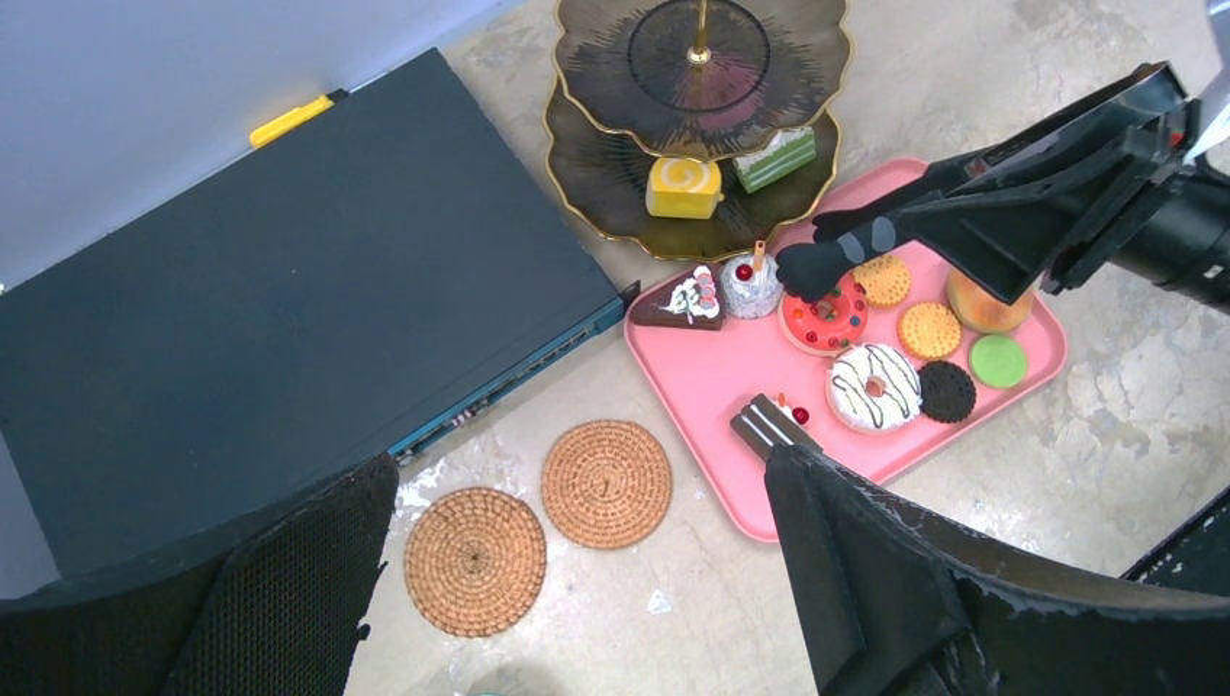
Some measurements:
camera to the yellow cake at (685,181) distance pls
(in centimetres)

about 49.7 centimetres

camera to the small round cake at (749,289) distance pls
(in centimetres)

about 48.3 centimetres

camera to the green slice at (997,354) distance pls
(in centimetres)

about 48.8 centimetres

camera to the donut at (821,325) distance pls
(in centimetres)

about 47.8 centimetres

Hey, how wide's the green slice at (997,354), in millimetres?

about 45 millimetres

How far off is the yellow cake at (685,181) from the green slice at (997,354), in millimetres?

about 281 millimetres

